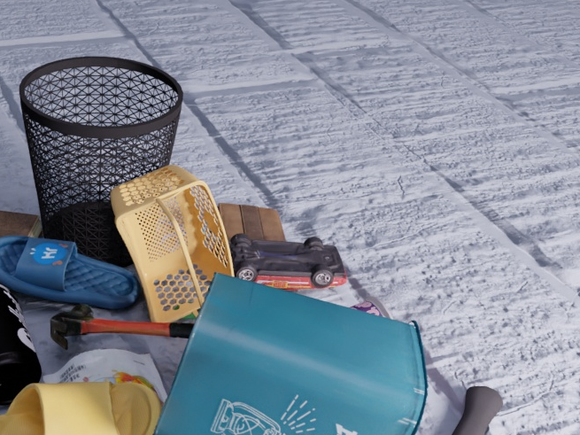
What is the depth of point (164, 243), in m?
0.974
